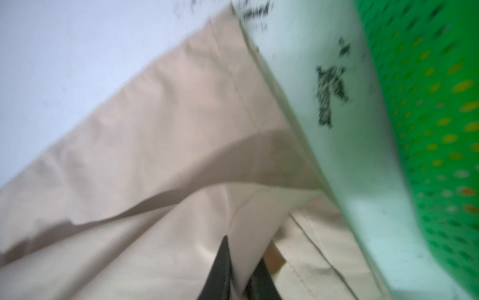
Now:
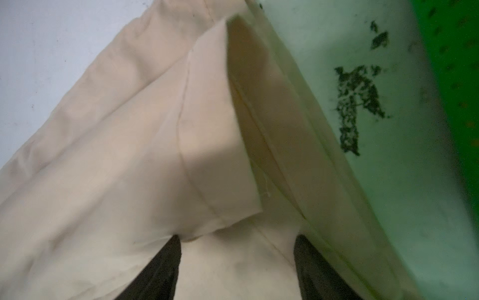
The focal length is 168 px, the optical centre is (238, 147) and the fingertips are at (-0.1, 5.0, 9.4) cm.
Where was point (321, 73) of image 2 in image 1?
[306, 71]
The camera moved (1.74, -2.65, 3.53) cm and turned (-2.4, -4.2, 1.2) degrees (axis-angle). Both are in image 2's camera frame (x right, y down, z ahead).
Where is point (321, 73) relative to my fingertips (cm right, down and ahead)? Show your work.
In image 1: (306, 71)
Lens distortion: small, but non-square pixels can throw off triangulation
Estimated depth ≈ 9.8 cm
Right of the camera ≈ 4.8 cm
Down from the camera ≈ -4.1 cm
Offset = (right, down, depth) − fingertips = (4.8, -4.1, 9.8) − (-0.1, 5.0, 9.4) = (4.9, -9.1, 0.4) cm
Between the fingers? no
